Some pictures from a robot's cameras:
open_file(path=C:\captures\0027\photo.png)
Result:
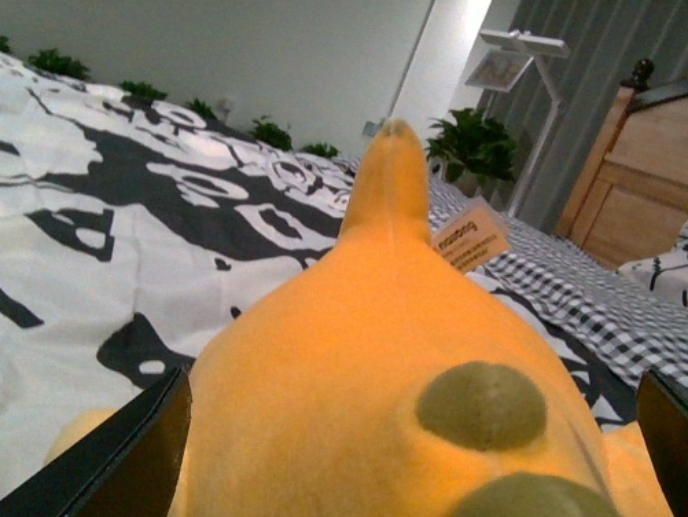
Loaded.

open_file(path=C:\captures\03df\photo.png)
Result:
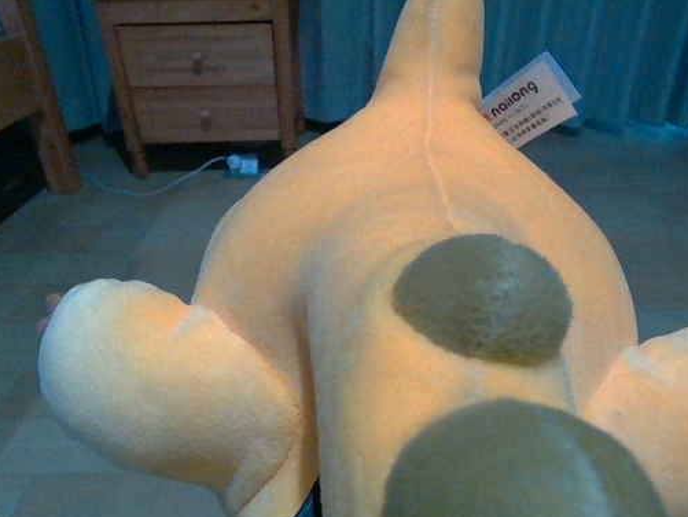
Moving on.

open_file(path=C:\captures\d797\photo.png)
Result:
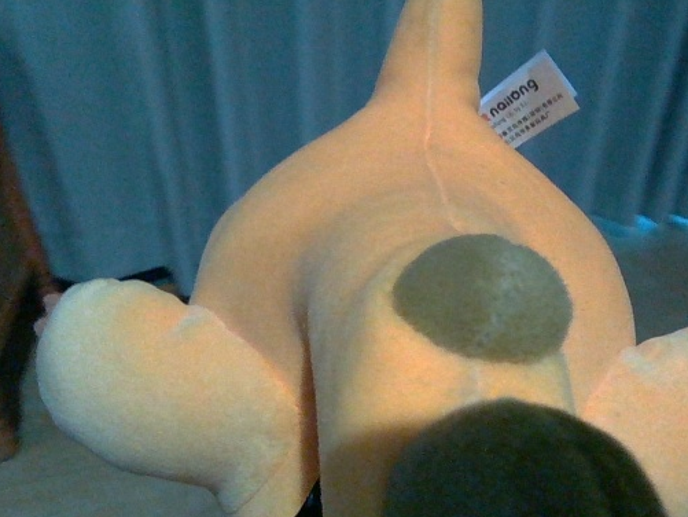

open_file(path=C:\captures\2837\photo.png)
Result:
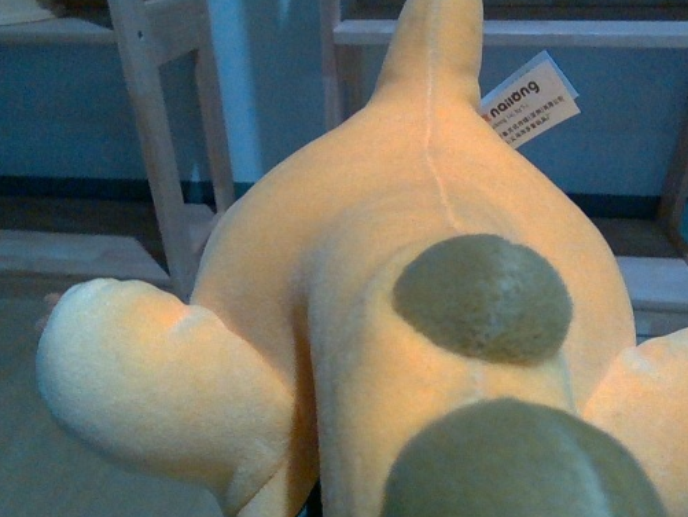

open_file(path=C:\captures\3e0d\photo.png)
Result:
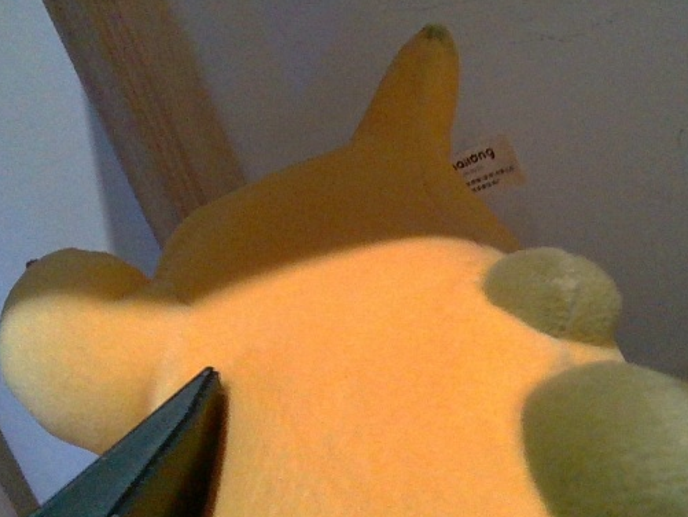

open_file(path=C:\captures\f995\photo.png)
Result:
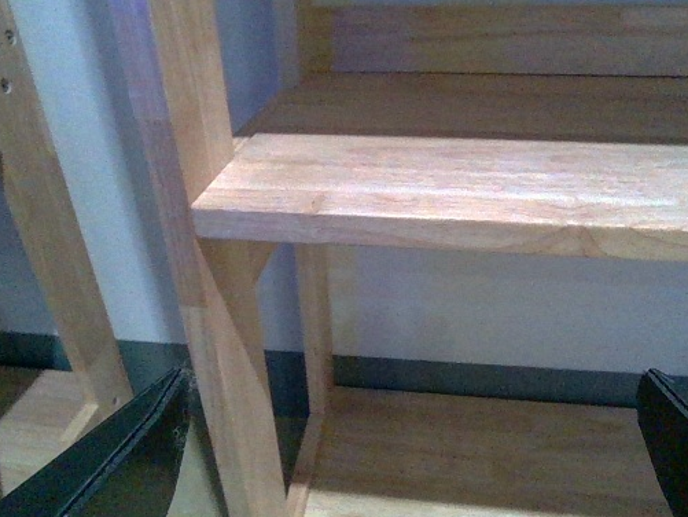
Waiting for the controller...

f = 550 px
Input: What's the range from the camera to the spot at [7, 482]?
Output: 59.1 cm
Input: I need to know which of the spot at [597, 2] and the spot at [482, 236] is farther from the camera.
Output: The spot at [597, 2]
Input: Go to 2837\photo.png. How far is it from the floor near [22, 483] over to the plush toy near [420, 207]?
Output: 83.8 cm
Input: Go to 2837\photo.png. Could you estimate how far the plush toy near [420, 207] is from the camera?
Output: 10.0 cm
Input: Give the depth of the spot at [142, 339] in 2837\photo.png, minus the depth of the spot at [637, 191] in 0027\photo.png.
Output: -149.7 cm
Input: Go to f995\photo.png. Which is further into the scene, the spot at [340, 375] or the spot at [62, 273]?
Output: The spot at [340, 375]
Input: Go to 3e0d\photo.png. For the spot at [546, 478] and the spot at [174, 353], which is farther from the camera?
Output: The spot at [174, 353]
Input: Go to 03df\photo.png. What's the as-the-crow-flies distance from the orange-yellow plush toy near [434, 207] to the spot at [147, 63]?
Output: 140.7 cm
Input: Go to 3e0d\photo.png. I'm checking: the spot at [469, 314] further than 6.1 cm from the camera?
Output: Yep
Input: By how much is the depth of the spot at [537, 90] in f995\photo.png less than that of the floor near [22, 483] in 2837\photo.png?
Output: 32.1 cm
